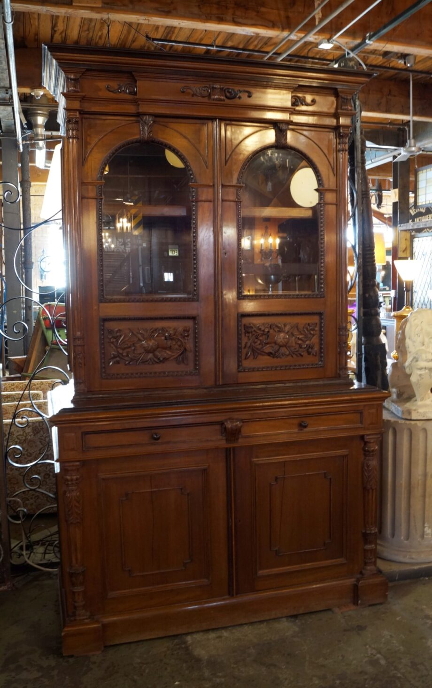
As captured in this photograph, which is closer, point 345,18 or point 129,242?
point 129,242

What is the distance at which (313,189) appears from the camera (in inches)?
93.9

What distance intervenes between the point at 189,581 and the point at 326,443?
774 millimetres

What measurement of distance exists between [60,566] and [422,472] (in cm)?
172

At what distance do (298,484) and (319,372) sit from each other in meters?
0.47

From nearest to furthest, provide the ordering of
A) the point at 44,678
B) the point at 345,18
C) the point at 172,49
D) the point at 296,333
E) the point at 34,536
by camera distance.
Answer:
the point at 44,678 → the point at 296,333 → the point at 34,536 → the point at 345,18 → the point at 172,49

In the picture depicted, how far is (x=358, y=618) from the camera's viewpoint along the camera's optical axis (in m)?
2.32

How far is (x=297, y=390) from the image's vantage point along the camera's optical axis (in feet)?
7.72

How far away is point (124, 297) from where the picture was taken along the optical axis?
7.22 feet

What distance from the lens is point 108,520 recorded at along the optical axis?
215 cm

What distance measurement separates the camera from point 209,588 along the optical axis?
2262mm

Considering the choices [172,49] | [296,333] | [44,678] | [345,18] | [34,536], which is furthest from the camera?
[172,49]

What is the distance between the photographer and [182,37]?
14.0 ft

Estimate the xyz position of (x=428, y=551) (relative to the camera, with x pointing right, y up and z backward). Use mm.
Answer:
(998, -970, -2670)

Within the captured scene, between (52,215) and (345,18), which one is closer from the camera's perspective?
(52,215)

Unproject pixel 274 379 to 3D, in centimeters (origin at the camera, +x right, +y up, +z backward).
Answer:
(24, -15, -238)

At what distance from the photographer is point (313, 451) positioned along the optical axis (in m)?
2.33

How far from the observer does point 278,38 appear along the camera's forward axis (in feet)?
14.0

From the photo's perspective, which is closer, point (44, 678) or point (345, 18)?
point (44, 678)

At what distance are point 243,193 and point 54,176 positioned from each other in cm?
141

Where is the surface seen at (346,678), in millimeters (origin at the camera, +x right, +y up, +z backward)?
(450, -1154, -1967)

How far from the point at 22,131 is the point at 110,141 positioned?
3314mm

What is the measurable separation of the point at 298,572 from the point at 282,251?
1.33 metres
